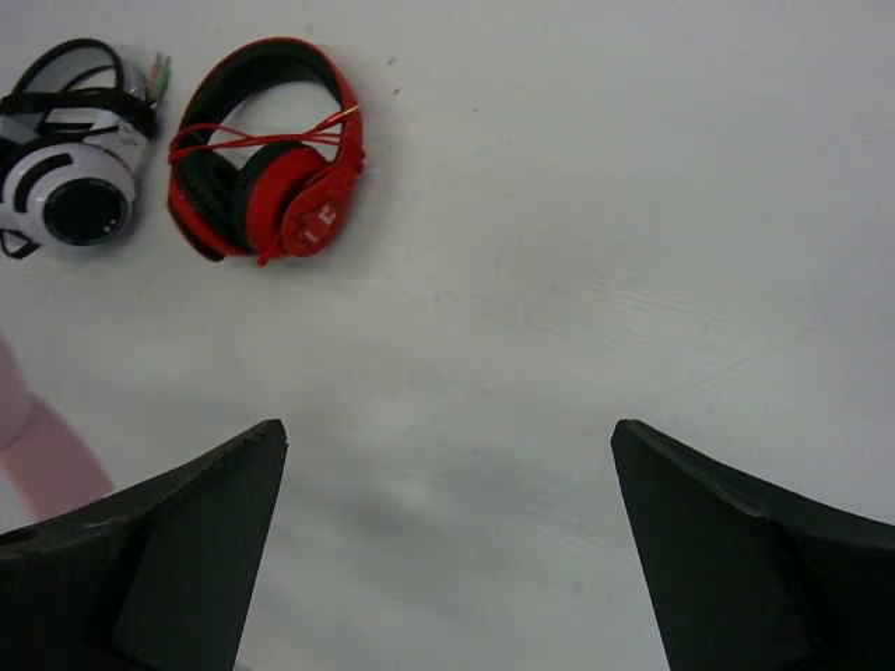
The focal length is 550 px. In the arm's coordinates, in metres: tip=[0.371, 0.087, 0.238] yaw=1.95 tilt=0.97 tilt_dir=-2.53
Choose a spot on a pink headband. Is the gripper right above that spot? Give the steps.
Pink headband: at (51, 467)
Spot straight below the gripper: (562, 404)
Offset right in the picture: about -0.144 m
Offset up in the picture: about -0.017 m
Picture right, in the arm's axes = (cos(yaw), sin(yaw)) = (cos(1.95), sin(1.95)) = (-0.370, 0.929)
Picture up, in the arm's axes = (-sin(yaw), cos(yaw)) = (-0.929, -0.370)
Move = offset right * picture right + offset up * picture up = -0.144 * (-0.370, 0.929) + (-0.017) * (-0.929, -0.370) = (0.069, -0.127) m
Target = tip + move = (0.371, 0.087) + (0.069, -0.127) = (0.440, -0.040) m
Distance to move = sqrt(0.069^2 + (-0.127)^2) = 0.145 m
Lined up (within 0.02 m)? 0.145 >= 0.02, so no
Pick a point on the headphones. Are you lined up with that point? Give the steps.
Headphones: at (281, 206)
Spot straight below the gripper: (562, 404)
Offset right in the picture: about -0.180 m
Offset up in the picture: about 0.138 m
Picture right, in the arm's axes = (cos(yaw), sin(yaw)) = (cos(1.95), sin(1.95)) = (-0.370, 0.929)
Picture up, in the arm's axes = (-sin(yaw), cos(yaw)) = (-0.929, -0.370)
Move = offset right * picture right + offset up * picture up = -0.180 * (-0.370, 0.929) + 0.138 * (-0.929, -0.370) = (-0.062, -0.218) m
Target = tip + move = (0.371, 0.087) + (-0.062, -0.218) = (0.309, -0.131) m
Distance to move = sqrt((-0.062)^2 + (-0.218)^2) = 0.227 m
Lined up (within 0.02 m)? 0.227 >= 0.02, so no
